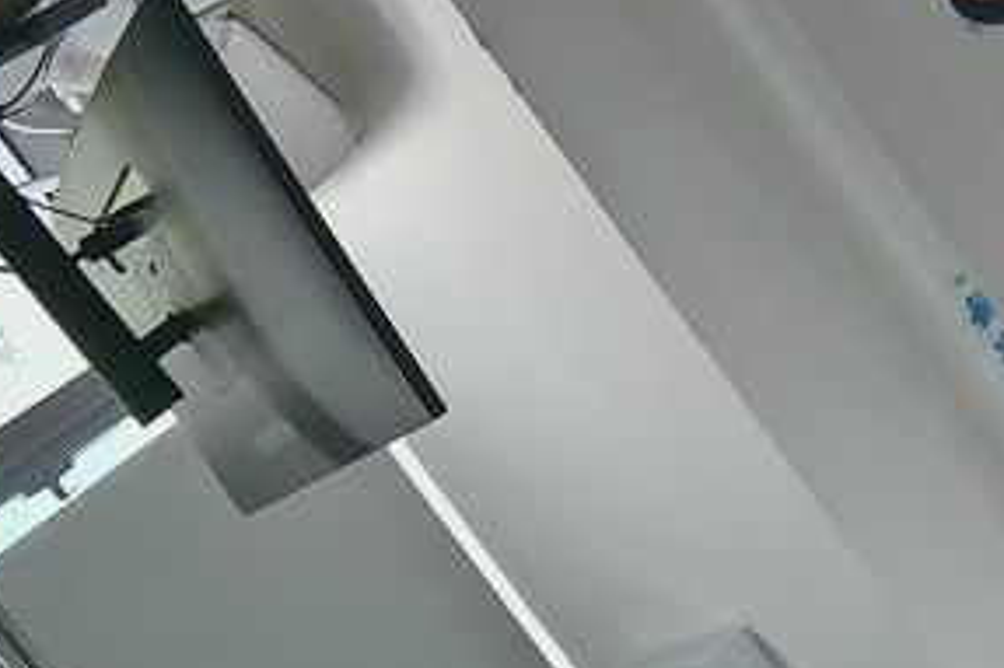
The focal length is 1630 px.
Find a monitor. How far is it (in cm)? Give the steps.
Location: (197, 274)
Endpoints: (81, 120), (311, 480)
Size in pixels = sqrt((311 - 81)^2 + (480 - 120)^2) = 427 px
Real size: about 31.5 cm
Distance from the camera = focal length * real size / size in pixels = 1630 * 31.5 / 427 = 120.2 cm
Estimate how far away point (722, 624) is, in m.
2.705
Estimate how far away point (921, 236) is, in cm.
249.0
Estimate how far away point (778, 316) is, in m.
2.471
